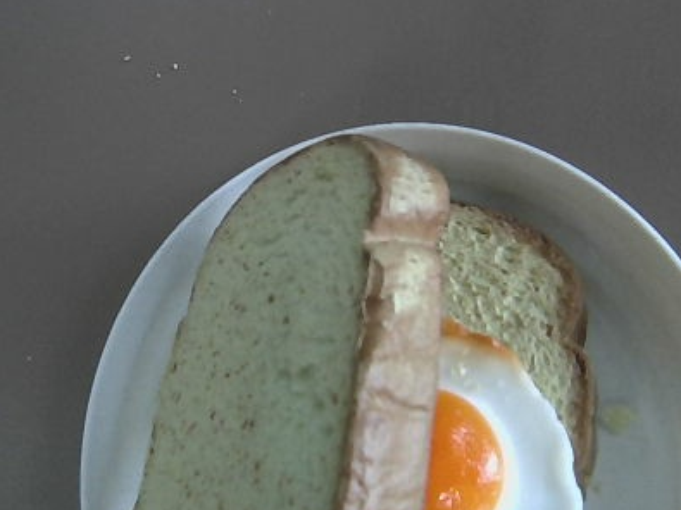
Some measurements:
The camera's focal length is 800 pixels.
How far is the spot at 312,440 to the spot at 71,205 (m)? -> ~0.217 m
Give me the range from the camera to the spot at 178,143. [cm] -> ~31.9 cm
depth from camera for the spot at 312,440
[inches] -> ~6.2 in
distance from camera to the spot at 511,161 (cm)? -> ~23.7 cm
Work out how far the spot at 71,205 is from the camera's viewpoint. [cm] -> ~33.5 cm
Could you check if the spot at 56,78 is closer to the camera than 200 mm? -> Nope
